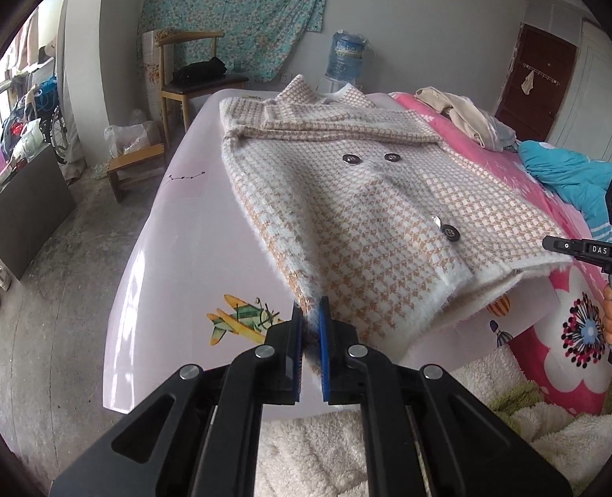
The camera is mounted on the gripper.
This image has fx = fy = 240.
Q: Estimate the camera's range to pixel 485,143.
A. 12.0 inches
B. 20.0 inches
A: B
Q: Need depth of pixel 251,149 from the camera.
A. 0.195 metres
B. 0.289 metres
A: B
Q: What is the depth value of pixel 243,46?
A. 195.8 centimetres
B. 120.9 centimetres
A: B
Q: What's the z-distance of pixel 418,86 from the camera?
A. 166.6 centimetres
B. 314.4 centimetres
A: A
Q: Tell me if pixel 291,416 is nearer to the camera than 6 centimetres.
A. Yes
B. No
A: B
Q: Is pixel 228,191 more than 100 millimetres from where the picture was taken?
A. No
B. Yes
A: B
